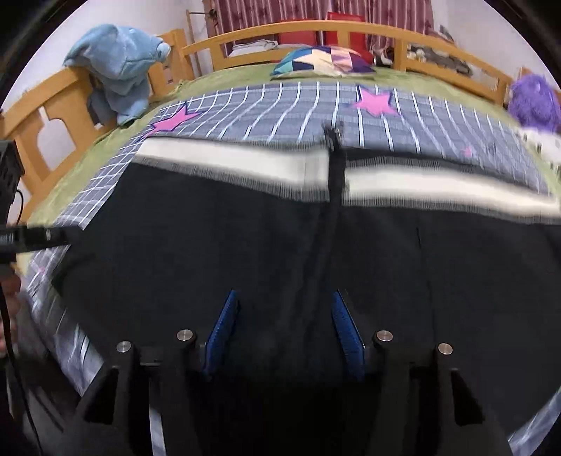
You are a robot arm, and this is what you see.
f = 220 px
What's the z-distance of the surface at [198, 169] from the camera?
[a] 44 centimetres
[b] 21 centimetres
b
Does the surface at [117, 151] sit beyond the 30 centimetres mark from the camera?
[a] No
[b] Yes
b
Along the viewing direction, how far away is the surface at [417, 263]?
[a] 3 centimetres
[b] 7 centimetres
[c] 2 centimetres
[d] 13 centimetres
d
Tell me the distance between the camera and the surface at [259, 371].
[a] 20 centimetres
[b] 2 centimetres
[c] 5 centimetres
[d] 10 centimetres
d
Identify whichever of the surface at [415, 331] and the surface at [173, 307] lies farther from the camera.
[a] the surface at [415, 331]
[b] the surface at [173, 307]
b
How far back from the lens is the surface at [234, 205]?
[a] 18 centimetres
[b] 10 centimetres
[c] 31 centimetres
a
